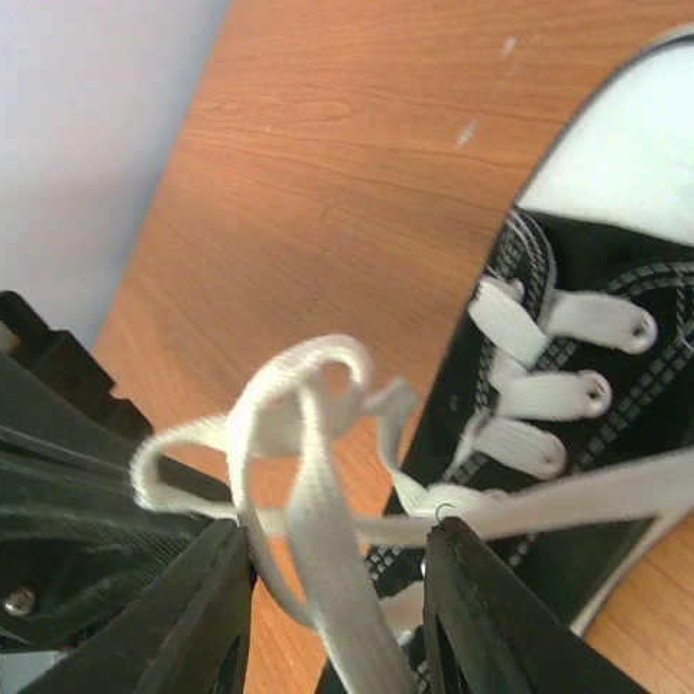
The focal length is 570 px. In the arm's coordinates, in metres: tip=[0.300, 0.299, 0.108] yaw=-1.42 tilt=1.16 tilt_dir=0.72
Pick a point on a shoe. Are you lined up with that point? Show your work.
Shoe: pixel (610, 398)
Going straight down, the gripper lands at: (344, 547)
Gap right in the picture ≈ 0.024 m
Gap up in the picture ≈ 0.034 m
Picture right, in the arm's axes = (cos(yaw), sin(yaw)) = (cos(-1.42), sin(-1.42)) = (0.150, -0.989)
Picture up, in the arm's axes = (-sin(yaw), cos(yaw)) = (0.989, 0.150)
Move = gap right * picture right + gap up * picture up = 0.024 * (0.150, -0.989) + 0.034 * (0.989, 0.150) = (0.037, -0.019) m
Goal = tip + move = (0.300, 0.299) + (0.037, -0.019) = (0.337, 0.280) m
Distance to move = sqrt(0.037^2 + (-0.019)^2) = 0.042 m
Lined up (within 0.02 m)? 0.042 >= 0.02, so no
